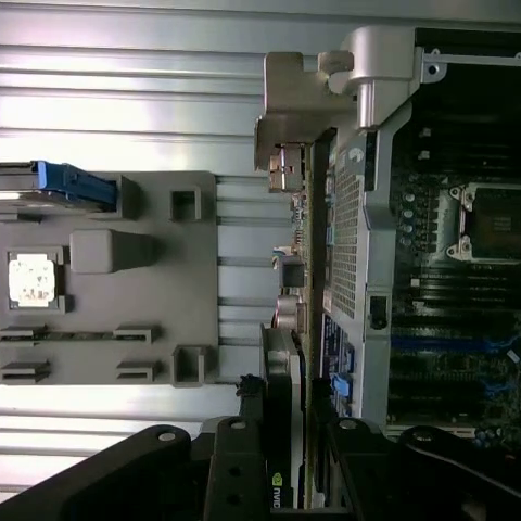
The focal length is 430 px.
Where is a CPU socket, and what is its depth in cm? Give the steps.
Position in the image: (502, 216)
Opposite edges: (498, 263), (501, 184)
Span in pixels = sqrt((501 - 498)^2 + (263 - 184)^2) = 79 px
Actual span: about 7.5 cm
Depth = focal length * actual span / span in pixels = 430 * 7.5 / 79 = 40.8 cm
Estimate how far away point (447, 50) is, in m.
0.248
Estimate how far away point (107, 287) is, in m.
0.419
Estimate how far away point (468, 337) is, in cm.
40.6
